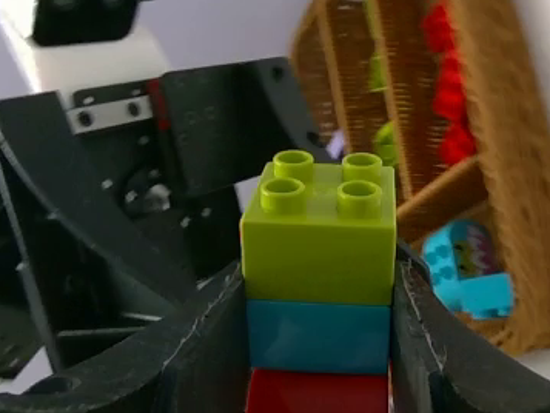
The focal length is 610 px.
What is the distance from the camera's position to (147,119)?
245mm

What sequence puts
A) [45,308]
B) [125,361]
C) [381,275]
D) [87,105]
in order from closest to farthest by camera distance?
[125,361], [381,275], [45,308], [87,105]

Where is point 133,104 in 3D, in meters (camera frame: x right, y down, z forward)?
(-0.054, -0.040, 0.241)

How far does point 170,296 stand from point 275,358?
57mm

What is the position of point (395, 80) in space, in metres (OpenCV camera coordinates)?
(0.097, -0.102, 0.481)

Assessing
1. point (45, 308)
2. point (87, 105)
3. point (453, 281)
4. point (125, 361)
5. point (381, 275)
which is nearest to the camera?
point (125, 361)

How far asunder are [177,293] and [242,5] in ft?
2.006

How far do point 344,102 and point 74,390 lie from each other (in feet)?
1.693

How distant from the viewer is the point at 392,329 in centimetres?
12.8

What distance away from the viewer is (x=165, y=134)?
247mm

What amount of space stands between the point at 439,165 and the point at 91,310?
32.8cm

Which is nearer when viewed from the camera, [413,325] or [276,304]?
[413,325]

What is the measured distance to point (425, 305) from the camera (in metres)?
0.107

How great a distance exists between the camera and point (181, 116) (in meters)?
0.245

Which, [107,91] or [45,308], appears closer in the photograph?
[45,308]

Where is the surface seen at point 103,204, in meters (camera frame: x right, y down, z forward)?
(-0.052, -0.001, 0.193)

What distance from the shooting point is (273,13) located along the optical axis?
0.743m

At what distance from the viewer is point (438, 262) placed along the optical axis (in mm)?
430

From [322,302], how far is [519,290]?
240 mm

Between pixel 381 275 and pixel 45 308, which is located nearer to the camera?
pixel 381 275

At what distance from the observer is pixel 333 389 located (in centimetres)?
13.0

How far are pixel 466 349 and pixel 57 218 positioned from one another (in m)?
0.136

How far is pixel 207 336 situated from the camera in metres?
0.098
